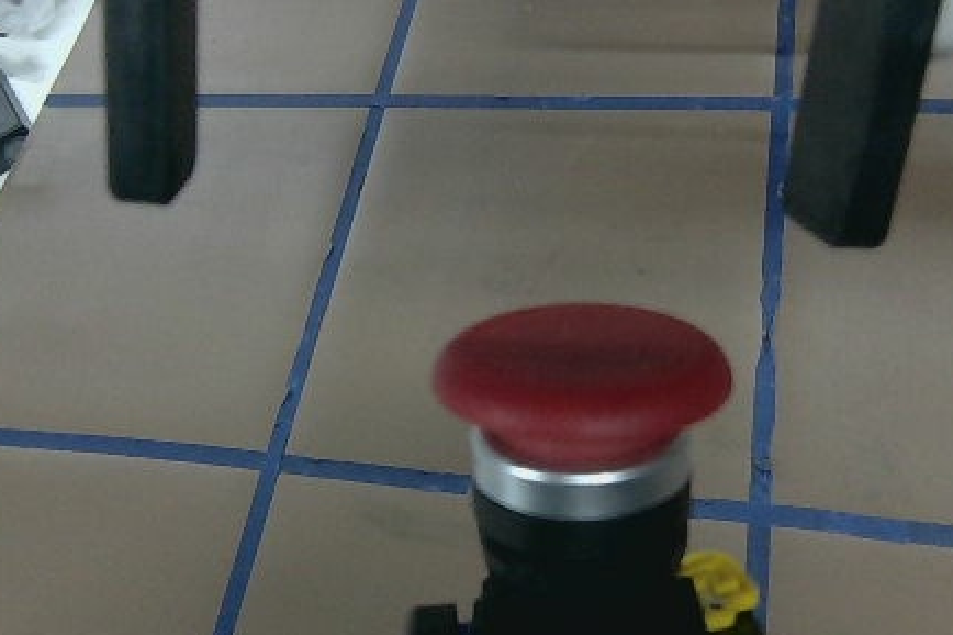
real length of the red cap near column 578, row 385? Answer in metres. 0.037m
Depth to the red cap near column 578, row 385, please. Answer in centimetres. 12.5cm
